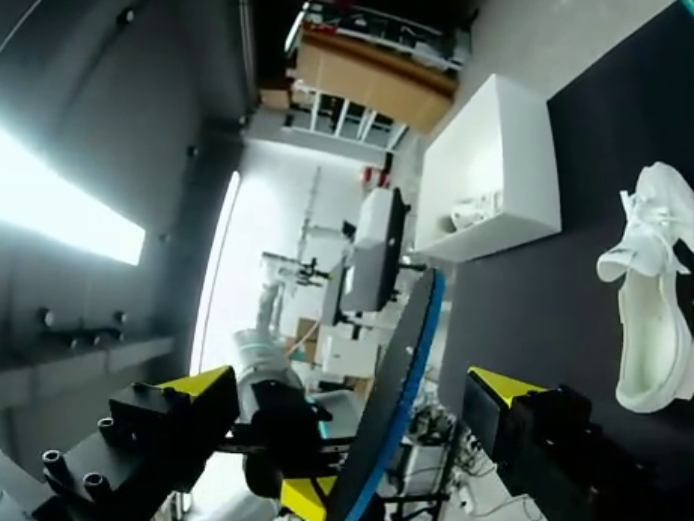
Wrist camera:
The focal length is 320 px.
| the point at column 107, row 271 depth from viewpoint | 9.2ft |
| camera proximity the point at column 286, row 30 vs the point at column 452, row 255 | the point at column 452, row 255 |
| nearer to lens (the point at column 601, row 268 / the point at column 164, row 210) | the point at column 601, row 268 |
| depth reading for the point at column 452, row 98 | 10.0ft |
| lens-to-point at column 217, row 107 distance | 14.5ft |
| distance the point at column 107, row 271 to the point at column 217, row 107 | 10.1ft |
